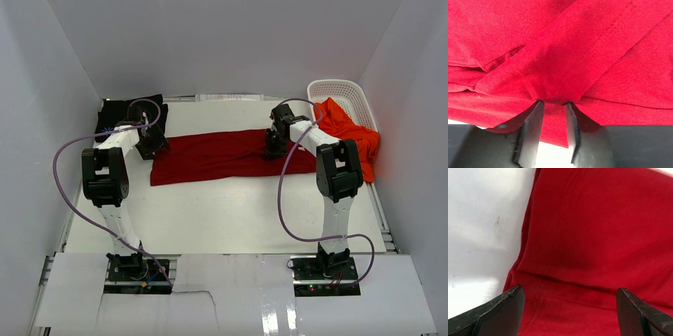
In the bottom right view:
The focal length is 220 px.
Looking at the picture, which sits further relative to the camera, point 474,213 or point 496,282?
point 496,282

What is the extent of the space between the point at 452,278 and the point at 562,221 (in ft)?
0.278

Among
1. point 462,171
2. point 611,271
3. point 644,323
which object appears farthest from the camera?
point 611,271

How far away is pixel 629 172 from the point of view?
0.488ft

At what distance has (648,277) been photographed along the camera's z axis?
0.194m

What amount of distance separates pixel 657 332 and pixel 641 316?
19mm

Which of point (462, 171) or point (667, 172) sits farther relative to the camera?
point (667, 172)

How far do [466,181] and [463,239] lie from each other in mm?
36

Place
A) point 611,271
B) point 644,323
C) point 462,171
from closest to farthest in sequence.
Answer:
point 644,323 → point 462,171 → point 611,271

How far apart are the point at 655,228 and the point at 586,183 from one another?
0.071m

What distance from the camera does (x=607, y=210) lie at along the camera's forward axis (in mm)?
158

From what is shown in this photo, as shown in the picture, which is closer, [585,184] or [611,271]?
[585,184]

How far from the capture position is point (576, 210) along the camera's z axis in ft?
0.500

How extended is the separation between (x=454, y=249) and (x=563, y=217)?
73 millimetres

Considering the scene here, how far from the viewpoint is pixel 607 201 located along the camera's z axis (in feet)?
0.507

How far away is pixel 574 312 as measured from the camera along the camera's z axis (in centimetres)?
17.9

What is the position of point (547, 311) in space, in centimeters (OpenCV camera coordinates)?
(-1.0, 4.7, 17.2)

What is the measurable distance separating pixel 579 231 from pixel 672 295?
0.126 m

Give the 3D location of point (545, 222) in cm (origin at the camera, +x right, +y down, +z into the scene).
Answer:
(-1.0, -2.0, 14.9)

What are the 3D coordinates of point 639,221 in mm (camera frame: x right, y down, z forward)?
(61, -24, 167)

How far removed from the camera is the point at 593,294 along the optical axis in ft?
0.596

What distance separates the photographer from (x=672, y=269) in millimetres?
199

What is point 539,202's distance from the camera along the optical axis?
5.64 inches
